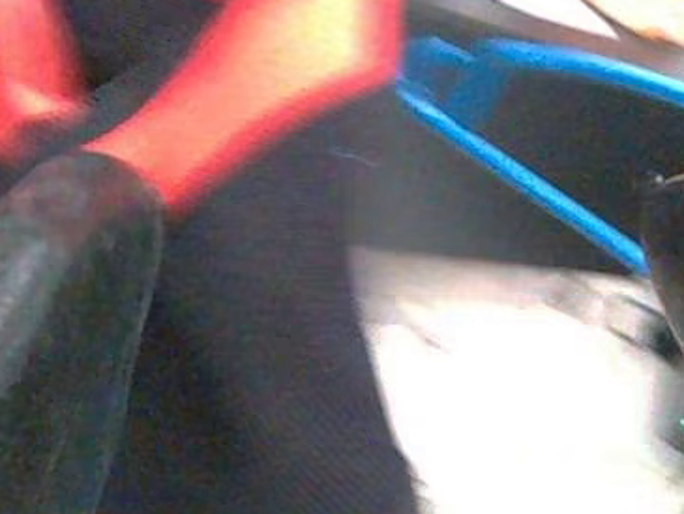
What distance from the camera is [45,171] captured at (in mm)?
83

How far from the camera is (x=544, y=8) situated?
2.671 feet

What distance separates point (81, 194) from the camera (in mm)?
80

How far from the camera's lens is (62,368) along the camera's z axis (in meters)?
0.07

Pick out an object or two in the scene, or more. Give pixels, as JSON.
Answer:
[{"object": "red hanger", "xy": [237, 62]}, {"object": "blue hanger", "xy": [546, 128]}]

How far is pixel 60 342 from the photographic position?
70 mm

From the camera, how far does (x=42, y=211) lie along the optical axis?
0.07 m

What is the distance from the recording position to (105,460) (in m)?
0.08
